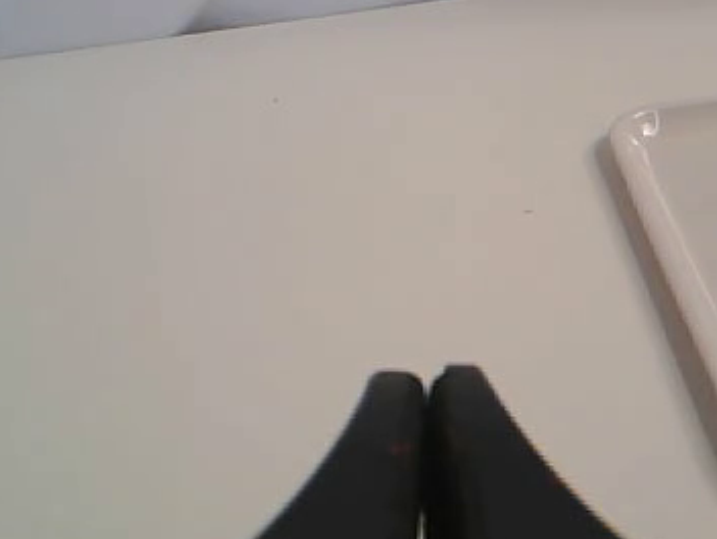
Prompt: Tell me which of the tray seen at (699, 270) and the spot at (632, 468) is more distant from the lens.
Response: The tray seen at (699, 270)

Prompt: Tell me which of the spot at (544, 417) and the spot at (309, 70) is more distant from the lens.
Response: The spot at (309, 70)

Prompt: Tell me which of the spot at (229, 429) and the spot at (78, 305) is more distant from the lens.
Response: The spot at (78, 305)

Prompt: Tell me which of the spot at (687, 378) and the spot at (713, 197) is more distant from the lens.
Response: The spot at (713, 197)

